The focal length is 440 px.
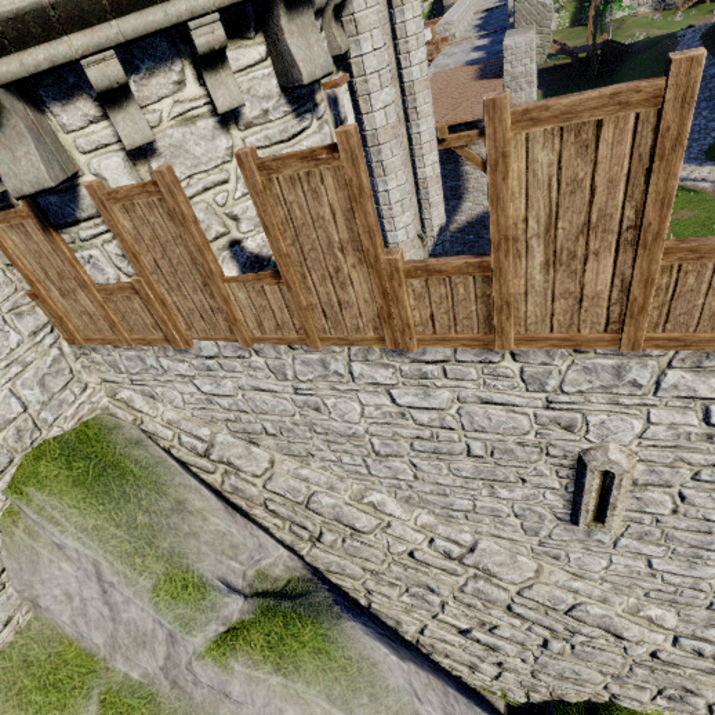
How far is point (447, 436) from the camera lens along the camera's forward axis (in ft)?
18.3

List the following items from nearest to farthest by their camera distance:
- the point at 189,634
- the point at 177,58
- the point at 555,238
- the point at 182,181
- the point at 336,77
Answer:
the point at 555,238
the point at 177,58
the point at 182,181
the point at 189,634
the point at 336,77

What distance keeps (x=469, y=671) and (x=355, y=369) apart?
26.5 ft

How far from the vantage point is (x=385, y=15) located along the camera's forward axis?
8148 millimetres

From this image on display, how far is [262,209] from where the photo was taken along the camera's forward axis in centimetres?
400

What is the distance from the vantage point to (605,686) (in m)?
8.26

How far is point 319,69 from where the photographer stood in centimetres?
493

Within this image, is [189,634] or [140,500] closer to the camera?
[189,634]

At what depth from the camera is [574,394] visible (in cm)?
456

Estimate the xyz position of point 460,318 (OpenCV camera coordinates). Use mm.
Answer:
(971, -378, 4297)

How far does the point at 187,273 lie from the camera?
16.0 feet

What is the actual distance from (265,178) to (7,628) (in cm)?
703

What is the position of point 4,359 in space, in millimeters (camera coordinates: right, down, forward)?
(-4856, 26, 5762)

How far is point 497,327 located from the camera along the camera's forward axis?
420cm

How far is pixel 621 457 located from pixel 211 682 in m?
5.82

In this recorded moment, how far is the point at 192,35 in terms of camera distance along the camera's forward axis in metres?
4.18

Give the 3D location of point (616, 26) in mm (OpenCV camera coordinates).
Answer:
(32449, -41730, 57903)

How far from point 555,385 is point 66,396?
6.83 m

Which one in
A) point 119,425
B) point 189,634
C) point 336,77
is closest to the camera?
point 189,634

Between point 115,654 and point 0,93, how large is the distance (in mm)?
6965

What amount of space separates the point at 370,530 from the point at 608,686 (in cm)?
529

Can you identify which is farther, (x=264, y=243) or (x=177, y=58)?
(x=264, y=243)

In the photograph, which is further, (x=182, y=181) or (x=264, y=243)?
(x=264, y=243)
